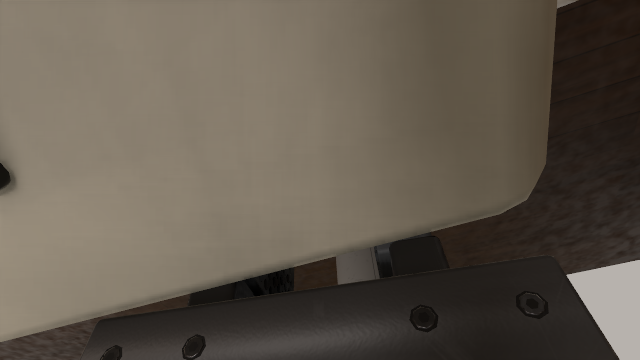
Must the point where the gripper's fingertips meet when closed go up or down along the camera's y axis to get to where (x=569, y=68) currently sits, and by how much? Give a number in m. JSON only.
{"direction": "up", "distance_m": 0.292}

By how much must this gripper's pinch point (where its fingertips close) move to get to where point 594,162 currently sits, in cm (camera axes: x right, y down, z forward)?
(90.9, -5.6, 98.7)

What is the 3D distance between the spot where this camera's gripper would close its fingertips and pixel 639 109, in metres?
1.277

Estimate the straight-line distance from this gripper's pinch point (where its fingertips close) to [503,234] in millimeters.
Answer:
1462

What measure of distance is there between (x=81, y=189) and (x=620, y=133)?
4.562 feet

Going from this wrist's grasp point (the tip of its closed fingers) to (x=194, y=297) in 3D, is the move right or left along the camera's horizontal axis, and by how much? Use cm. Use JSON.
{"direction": "left", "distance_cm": 3.0}

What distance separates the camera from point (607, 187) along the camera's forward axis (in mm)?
1201

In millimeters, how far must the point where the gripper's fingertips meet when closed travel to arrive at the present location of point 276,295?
69

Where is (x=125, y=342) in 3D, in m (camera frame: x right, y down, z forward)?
(-0.039, 0.033, 0.068)

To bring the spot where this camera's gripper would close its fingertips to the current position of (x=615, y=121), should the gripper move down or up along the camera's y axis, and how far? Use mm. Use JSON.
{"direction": "up", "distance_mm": 173}

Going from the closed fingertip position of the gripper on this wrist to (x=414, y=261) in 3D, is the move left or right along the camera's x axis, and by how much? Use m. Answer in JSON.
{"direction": "right", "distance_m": 0.019}

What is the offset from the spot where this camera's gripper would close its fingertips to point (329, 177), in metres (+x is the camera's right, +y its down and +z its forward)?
(0.000, 0.002, -0.092)

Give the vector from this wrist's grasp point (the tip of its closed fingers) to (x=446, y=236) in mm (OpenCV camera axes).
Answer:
(512, 231, 1237)

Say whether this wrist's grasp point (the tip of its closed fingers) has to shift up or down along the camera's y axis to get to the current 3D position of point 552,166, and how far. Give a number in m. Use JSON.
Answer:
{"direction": "up", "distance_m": 0.043}

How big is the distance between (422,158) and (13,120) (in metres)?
0.041

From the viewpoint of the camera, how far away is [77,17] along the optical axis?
0.087 ft

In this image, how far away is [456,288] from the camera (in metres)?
0.061

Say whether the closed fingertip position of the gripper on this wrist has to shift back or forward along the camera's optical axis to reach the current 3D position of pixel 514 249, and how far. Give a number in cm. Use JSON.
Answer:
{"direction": "forward", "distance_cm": 131.2}

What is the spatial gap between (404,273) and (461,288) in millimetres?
13

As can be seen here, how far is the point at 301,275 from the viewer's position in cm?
153.7
